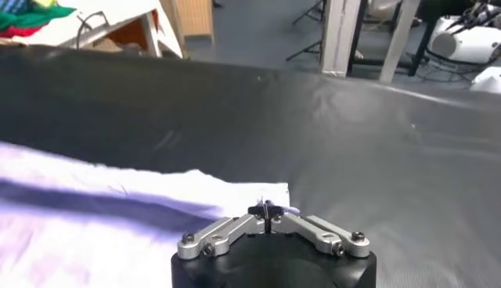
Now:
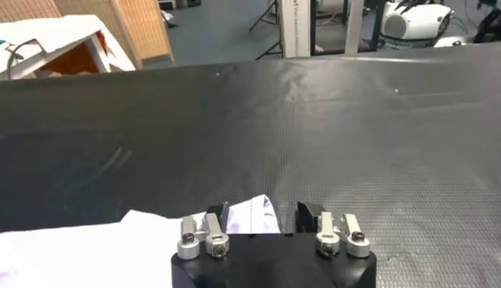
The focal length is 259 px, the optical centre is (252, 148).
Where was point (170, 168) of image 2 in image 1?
[210, 156]
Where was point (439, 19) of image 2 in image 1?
[494, 44]
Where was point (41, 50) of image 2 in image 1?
[105, 22]
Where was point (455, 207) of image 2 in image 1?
[432, 235]
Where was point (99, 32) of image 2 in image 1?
[154, 10]
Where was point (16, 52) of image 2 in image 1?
[86, 21]
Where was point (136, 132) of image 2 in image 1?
[185, 119]
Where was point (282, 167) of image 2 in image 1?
[300, 174]
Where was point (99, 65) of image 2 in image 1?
[149, 40]
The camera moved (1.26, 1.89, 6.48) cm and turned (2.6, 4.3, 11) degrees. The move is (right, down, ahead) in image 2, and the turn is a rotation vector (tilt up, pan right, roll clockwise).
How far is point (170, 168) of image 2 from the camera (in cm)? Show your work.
Match in image 1: (210, 156)
Lens distortion: small
Without the rotation = (210, 156) rotated by (-2.6, -4.3, -11) degrees = (193, 178)
Parallax in x = 193 - 170 = 23 px
Pixels from centre = 193 - 252 = -59 px
Depth = (focal length × move right - pixels from centre × move ahead) / parallax = (259 × 1.26 - (-59) × 6.48) / 23 = (326.34 - (-382.32)) / 23 = 708.66 / 23 = 30.8 cm
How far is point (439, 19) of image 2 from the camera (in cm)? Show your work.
Match in image 1: (494, 44)
Lens distortion: small
Without the rotation = (494, 44) rotated by (-2.6, -4.3, -11) degrees = (435, 24)
Parallax in y = 24 - 19 = 5 px, too small to triangulate
Depth ≈ 214.1 cm
